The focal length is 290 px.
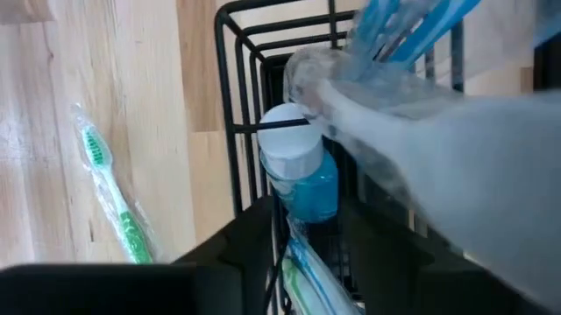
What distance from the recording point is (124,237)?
20.8cm

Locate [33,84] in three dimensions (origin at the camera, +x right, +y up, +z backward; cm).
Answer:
(-18.0, 5.4, -20.6)

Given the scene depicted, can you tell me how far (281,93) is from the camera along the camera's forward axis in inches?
7.33

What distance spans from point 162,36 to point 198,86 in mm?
42

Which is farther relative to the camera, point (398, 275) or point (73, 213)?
point (73, 213)

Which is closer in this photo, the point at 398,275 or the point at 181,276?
the point at 181,276

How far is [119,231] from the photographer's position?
0.210 m

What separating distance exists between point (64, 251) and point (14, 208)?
0.051 metres

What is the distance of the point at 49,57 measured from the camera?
0.203 m

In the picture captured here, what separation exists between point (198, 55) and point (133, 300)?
183mm

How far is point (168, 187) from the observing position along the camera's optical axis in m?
0.204

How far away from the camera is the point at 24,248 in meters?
0.219

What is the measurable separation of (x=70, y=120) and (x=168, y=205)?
0.095m

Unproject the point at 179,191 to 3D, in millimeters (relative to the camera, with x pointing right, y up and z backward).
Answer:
(-72, -24, -203)

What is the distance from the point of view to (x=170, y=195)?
20.4 cm

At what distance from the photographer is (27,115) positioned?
20.9cm

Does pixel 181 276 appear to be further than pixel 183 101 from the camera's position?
No
